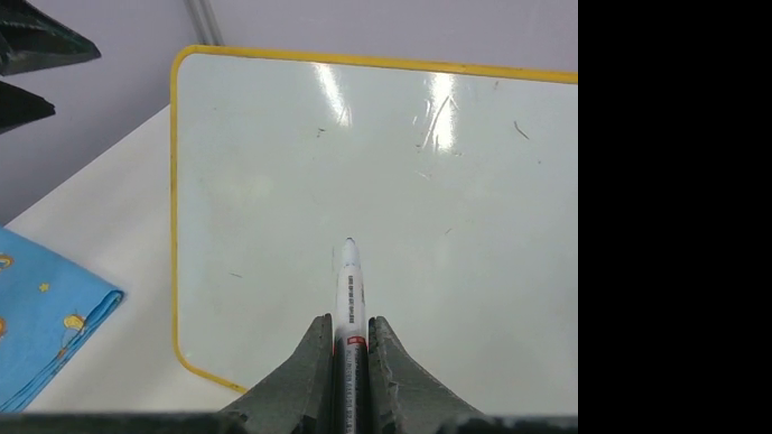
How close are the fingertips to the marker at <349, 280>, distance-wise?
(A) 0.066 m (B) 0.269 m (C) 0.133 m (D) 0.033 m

D

